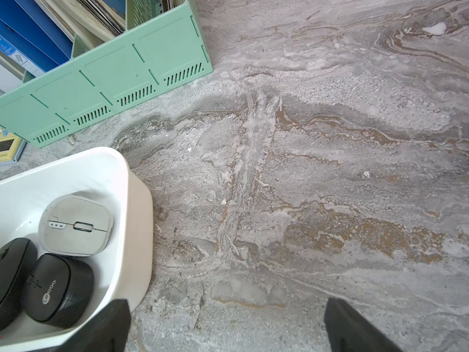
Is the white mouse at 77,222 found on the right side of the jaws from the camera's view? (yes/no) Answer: no
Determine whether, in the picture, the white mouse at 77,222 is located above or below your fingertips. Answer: In the picture, the white mouse at 77,222 is above the fingertips.
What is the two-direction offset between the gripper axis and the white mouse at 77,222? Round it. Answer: Move 7 in left and 2 in down.
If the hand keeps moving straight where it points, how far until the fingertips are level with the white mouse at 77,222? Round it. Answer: 5 in in the pointing direction.
